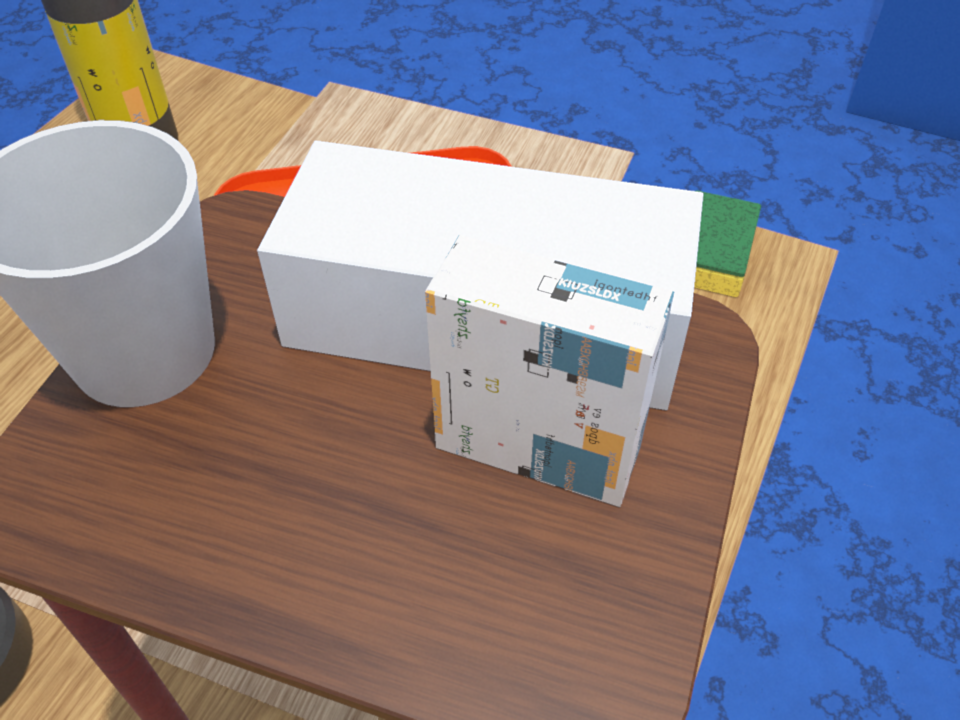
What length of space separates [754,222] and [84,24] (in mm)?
588

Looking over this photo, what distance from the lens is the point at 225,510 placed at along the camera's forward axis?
0.330 m

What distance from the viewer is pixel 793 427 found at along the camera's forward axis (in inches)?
66.56

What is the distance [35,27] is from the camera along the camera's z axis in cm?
253.8

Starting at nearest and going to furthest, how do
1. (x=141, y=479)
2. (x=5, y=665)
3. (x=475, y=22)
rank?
(x=141, y=479)
(x=5, y=665)
(x=475, y=22)

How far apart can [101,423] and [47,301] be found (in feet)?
0.227

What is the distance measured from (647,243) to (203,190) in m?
0.643

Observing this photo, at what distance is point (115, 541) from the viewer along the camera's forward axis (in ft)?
1.058

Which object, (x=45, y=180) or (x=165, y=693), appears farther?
(x=165, y=693)

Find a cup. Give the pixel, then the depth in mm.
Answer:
(95, 214), 358 mm

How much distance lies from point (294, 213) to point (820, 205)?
1924 millimetres

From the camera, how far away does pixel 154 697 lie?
1.474 ft

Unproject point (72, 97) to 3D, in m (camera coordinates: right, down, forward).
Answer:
(-1.006, -0.648, 2.336)

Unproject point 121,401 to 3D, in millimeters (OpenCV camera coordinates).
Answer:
(-135, 16, 355)

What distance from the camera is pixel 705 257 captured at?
0.780 meters

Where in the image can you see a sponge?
[724, 243]

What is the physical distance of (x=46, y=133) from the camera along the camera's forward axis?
13.14 inches

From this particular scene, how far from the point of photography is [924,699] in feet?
4.529

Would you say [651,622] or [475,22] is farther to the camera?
[475,22]
